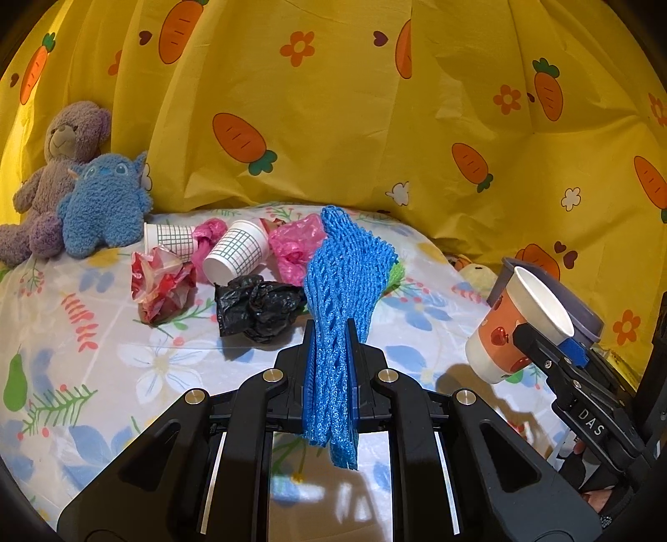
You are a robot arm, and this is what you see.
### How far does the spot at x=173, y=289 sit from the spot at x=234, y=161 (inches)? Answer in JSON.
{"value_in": 13.6}

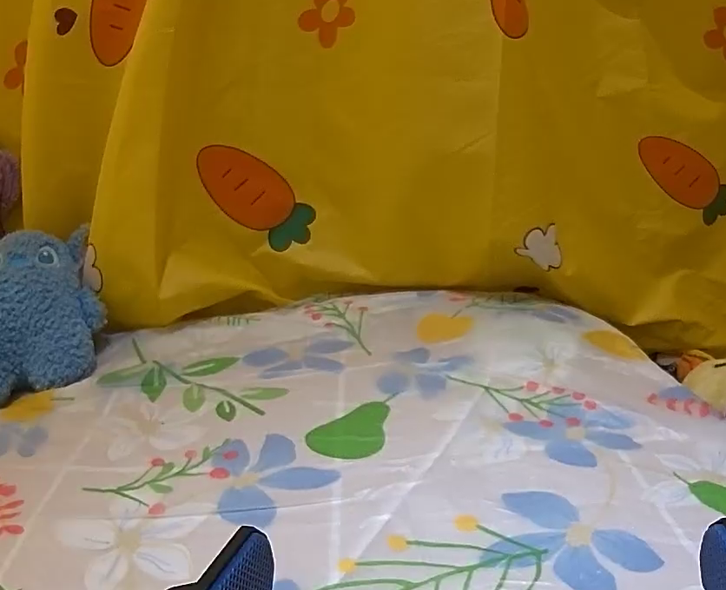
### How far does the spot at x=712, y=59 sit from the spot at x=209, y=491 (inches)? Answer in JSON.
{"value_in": 28.9}

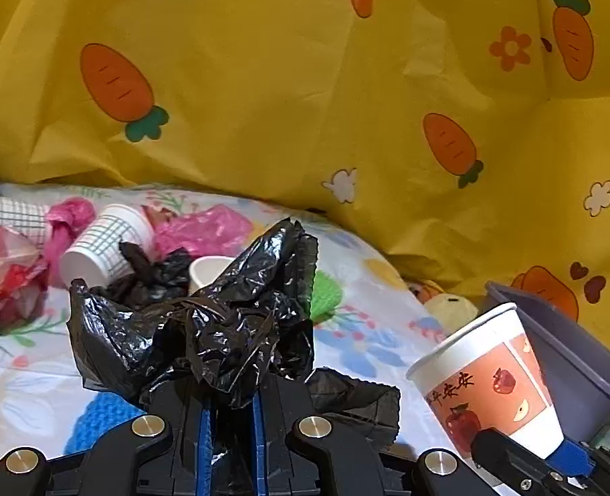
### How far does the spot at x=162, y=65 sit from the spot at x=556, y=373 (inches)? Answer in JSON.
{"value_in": 23.9}

